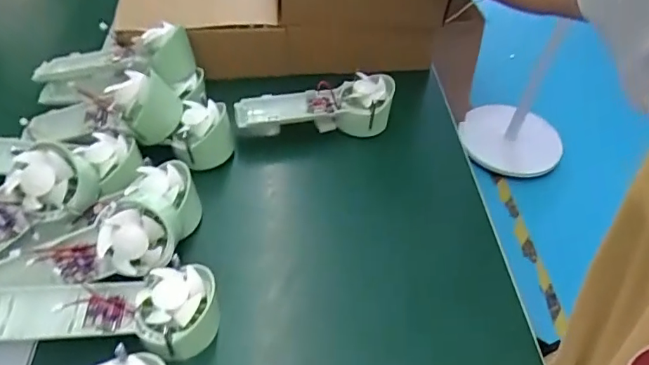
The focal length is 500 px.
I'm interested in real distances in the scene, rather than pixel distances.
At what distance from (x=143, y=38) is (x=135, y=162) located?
0.488 feet

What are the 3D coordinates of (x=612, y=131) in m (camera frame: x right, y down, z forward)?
(0.857, -0.152, 1.487)

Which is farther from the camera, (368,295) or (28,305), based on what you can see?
(368,295)

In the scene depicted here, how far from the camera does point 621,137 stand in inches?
59.20

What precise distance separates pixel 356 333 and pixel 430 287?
93 mm

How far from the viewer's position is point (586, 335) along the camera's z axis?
1.119 feet

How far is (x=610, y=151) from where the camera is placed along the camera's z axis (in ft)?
5.12

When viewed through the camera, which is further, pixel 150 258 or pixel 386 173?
pixel 386 173

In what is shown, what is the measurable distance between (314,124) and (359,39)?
120 mm

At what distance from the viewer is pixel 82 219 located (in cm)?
43.0

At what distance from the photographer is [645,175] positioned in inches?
11.95

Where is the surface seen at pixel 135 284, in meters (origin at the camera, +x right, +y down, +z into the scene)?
(-0.146, 0.079, 0.386)

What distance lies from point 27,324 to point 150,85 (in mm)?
234

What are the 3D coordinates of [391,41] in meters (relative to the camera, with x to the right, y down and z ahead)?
(0.080, -0.170, 0.599)

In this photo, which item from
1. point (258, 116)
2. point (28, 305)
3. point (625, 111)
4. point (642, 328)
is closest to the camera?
point (642, 328)

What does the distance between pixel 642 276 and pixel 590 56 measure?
1.21 m

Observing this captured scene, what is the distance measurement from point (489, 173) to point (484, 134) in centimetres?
16.5

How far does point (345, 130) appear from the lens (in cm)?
57.1

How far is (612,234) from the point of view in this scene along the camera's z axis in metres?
0.32

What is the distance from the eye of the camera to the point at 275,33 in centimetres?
59.2

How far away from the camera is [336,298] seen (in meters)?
0.53

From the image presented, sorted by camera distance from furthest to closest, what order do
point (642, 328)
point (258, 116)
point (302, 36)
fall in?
point (302, 36), point (258, 116), point (642, 328)

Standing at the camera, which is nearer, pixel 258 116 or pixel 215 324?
pixel 215 324
